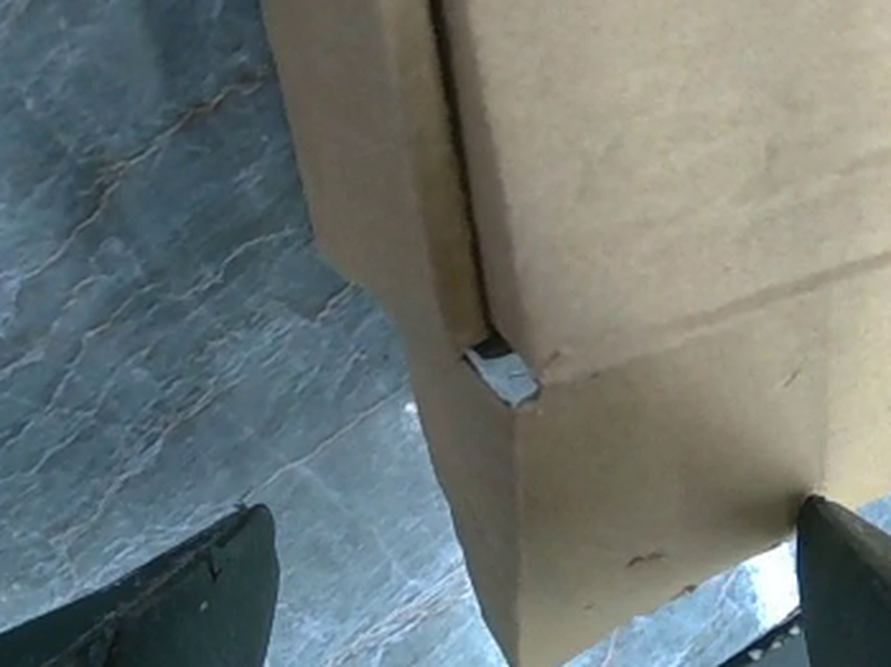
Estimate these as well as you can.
Right or left: which way to slide the gripper toward the box near column 841, row 128?
(A) left
(B) right
(B) right

would 3.8 centimeters of forward travel leave the gripper short of the box near column 841, row 128
(A) No
(B) Yes
(A) No

